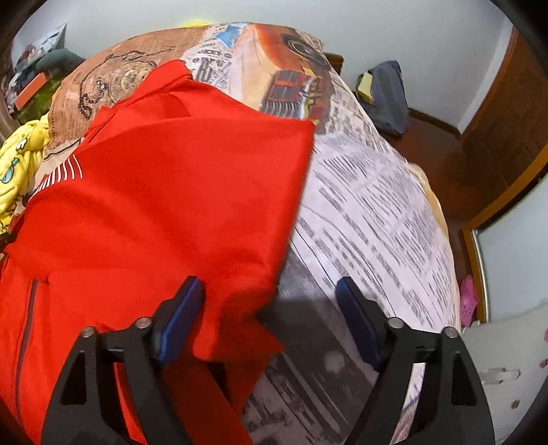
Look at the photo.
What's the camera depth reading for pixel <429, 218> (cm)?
Approximately 16.6 cm.

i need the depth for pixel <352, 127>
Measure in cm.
Approximately 27.9 cm.

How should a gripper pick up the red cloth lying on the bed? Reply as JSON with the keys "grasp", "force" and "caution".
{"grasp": "pinch a raised fold of the red cloth between the fingers", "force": "light but firm enough that the cloth does not slip", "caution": "lift slowly and avoid pinching the printed sheet underneath"}

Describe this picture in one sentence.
A black gripper is over a bed with a printed sheet, where red cloth is piled up and a yellow patterned cloth lies at the left edge.

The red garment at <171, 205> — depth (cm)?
Approximately 13.8 cm.

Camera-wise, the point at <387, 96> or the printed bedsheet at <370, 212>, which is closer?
The printed bedsheet.

